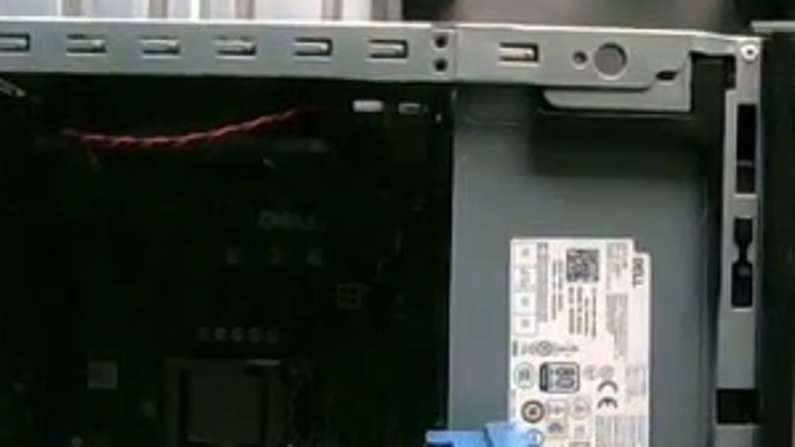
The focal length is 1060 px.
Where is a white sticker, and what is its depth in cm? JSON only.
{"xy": [575, 291], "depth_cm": 31.9}
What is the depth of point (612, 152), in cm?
31.8
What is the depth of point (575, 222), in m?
0.319
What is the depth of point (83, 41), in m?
0.304
